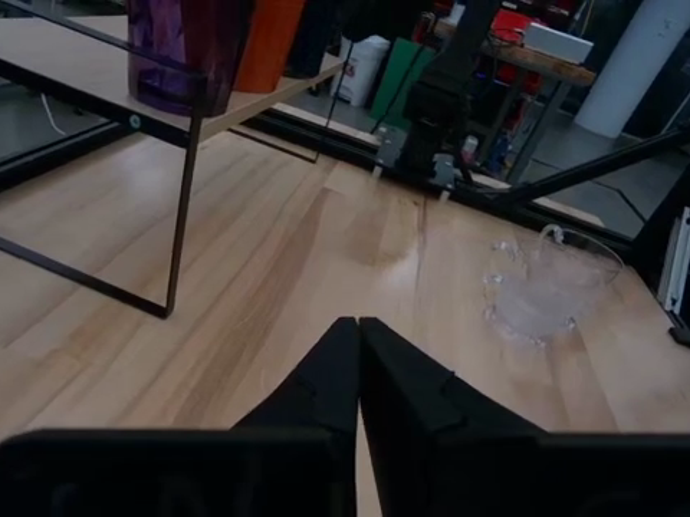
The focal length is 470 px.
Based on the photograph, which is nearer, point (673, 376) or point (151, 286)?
point (151, 286)

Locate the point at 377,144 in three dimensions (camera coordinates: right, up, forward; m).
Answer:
(0.052, 0.188, 0.772)

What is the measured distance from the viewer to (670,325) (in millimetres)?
601

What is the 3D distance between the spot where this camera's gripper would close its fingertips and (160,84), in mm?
231

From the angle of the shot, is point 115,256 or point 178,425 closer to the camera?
point 178,425

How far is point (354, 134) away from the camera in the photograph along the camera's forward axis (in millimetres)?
797

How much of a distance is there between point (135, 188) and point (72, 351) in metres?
0.236

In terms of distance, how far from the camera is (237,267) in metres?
0.422

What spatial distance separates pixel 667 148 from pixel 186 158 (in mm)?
650

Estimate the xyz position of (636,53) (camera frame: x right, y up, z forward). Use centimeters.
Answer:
(267.5, 188.7, 439.5)

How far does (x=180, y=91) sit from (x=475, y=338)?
33.1cm

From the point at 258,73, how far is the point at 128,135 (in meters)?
0.304

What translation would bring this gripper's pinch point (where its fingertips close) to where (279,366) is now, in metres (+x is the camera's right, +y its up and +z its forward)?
(-0.053, -0.060, 0.229)

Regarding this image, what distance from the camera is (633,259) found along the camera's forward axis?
0.716m

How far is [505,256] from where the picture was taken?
607 mm

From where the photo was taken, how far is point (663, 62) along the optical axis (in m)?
4.390

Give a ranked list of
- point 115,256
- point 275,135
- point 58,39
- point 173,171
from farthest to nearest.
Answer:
point 275,135 → point 173,171 → point 115,256 → point 58,39

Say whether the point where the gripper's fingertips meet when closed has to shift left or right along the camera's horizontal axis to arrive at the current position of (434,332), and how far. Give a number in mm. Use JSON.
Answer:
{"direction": "right", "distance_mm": 78}

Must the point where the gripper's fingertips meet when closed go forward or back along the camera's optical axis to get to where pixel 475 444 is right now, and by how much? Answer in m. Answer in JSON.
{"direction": "back", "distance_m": 0.062}

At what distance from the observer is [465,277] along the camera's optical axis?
1.763ft

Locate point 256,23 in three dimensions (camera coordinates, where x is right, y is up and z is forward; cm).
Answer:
(-6.4, 17.0, 33.3)

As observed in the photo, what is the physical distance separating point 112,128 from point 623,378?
62.5 centimetres

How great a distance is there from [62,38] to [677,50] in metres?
5.597

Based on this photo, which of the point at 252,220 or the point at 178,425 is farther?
the point at 252,220

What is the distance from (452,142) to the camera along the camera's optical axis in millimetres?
700

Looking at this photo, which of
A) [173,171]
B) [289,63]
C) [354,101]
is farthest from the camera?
[354,101]

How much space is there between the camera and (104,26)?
0.387m
